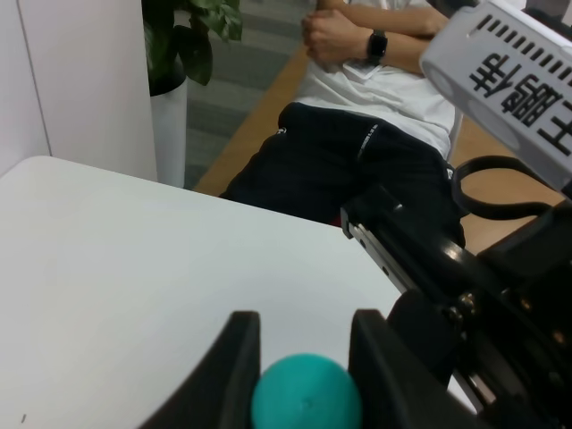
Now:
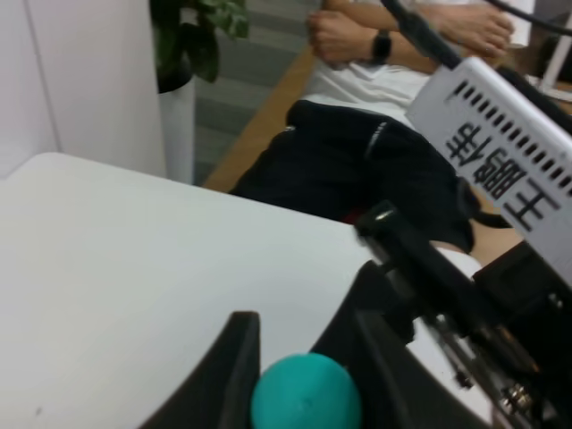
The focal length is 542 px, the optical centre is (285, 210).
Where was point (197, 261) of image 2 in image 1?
[189, 265]
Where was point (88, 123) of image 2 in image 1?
[79, 126]
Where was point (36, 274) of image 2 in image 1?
[25, 279]
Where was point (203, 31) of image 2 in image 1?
[196, 34]
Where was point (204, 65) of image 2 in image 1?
[197, 68]
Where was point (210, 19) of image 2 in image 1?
[203, 21]
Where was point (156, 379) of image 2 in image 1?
[148, 385]
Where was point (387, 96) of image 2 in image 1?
[379, 98]
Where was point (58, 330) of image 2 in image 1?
[48, 335]
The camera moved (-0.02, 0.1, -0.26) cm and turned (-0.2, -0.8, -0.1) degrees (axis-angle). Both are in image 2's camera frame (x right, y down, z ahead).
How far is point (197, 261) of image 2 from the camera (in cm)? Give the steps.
Match in image 1: (189, 265)
Lens distortion: small
Without the rotation = (189, 265) rotated by (0.2, 0.8, 0.1) degrees = (197, 263)
Parallax in y = 263 - 261 = 2 px, too small to triangulate
Depth ~ 50.5 cm
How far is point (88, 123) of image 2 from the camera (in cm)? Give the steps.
Match in image 1: (79, 126)
Lens distortion: small
Without the rotation = (79, 126) rotated by (0.2, 0.8, 0.1) degrees = (88, 124)
Parallax in y = 124 - 123 = 1 px, too small to triangulate
Depth ~ 68.0 cm
